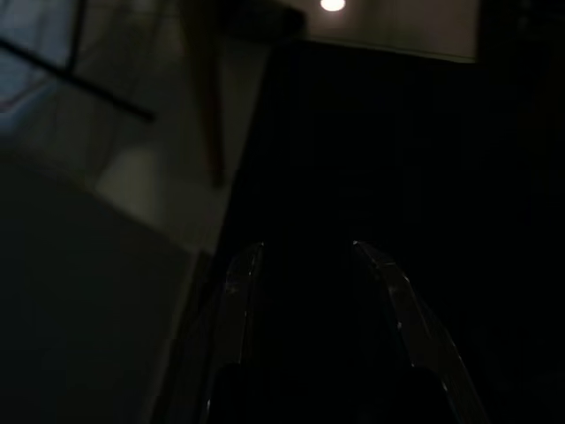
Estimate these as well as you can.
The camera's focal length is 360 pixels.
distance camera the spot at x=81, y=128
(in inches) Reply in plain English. Along the camera's viewing axis, the spot at x=81, y=128 is 35.4 inches out.
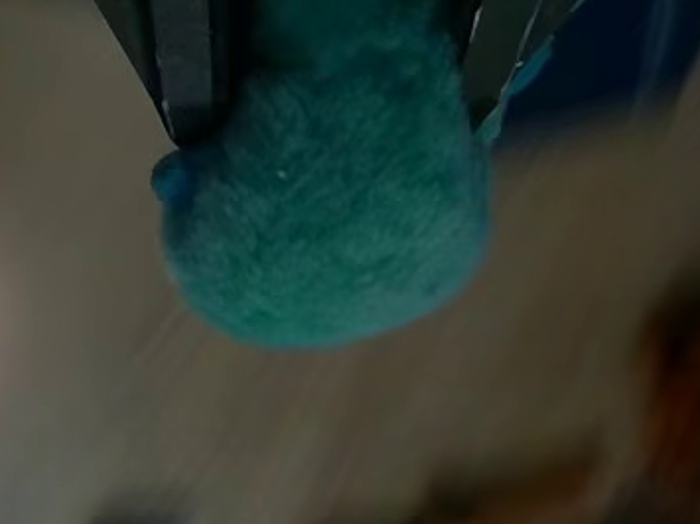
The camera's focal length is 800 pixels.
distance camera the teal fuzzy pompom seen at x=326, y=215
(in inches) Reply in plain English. Along the camera's viewing axis, the teal fuzzy pompom seen at x=326, y=215 is 3.3 inches out.
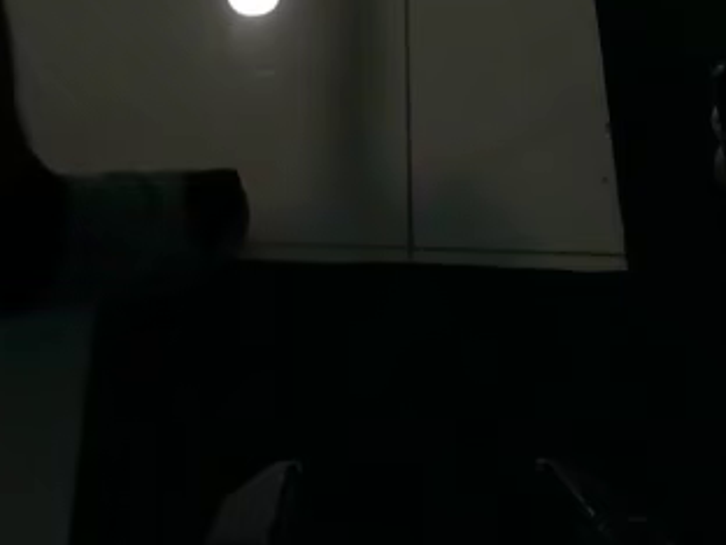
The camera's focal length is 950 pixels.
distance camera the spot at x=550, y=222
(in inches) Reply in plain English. Along the camera's viewing axis, the spot at x=550, y=222 is 35.4 inches out.
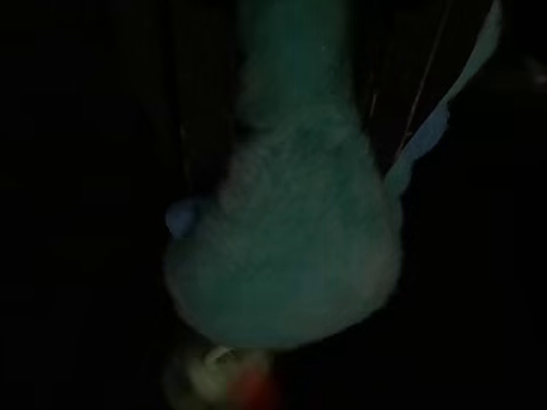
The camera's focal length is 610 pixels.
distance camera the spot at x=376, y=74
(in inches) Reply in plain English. Along the camera's viewing axis, the spot at x=376, y=74 is 3.3 inches out.
